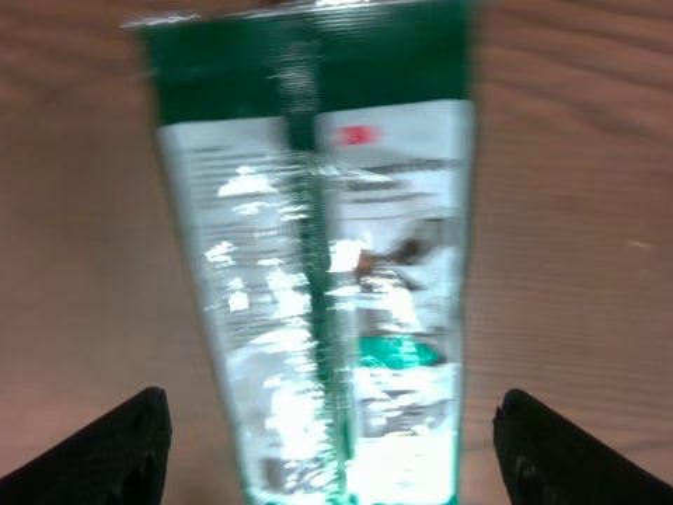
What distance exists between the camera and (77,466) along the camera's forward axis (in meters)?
0.07

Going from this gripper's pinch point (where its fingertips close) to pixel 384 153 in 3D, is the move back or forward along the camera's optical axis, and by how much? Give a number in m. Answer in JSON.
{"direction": "forward", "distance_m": 0.104}

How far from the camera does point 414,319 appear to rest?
0.23 meters

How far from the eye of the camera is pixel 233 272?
0.733 ft

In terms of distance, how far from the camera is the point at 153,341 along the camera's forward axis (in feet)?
0.83

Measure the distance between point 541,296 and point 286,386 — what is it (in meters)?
0.14

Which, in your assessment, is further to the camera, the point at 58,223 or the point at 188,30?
the point at 58,223

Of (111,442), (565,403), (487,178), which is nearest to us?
(111,442)

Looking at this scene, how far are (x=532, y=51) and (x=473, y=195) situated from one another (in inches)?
2.59

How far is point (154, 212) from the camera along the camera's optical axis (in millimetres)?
222

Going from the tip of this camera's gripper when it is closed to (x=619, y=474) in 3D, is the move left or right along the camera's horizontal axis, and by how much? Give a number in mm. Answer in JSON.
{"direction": "right", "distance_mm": 40}

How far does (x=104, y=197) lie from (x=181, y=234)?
4.0cm

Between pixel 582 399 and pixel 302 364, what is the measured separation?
0.552 feet

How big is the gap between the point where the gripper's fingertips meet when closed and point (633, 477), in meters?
0.06

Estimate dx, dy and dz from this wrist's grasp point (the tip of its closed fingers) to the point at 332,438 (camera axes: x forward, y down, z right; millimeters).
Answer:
(170, 74, 0)

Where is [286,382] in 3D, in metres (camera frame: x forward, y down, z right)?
(0.251, 0.072, -0.028)

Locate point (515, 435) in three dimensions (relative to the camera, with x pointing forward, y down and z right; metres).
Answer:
(0.085, 0.034, 0.033)

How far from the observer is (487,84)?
7.77 inches

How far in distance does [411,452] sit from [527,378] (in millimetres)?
80

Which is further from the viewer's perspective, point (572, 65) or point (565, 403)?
point (565, 403)

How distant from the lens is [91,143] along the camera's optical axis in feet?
0.68

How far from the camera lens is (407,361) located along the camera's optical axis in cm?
24.1

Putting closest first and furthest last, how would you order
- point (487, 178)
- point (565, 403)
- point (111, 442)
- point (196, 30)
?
point (111, 442) < point (196, 30) < point (487, 178) < point (565, 403)

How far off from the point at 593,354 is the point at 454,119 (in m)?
0.16

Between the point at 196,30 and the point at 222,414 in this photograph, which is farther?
the point at 222,414

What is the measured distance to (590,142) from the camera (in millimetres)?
208

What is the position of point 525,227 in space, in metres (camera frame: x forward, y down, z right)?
(0.225, -0.012, 0.093)
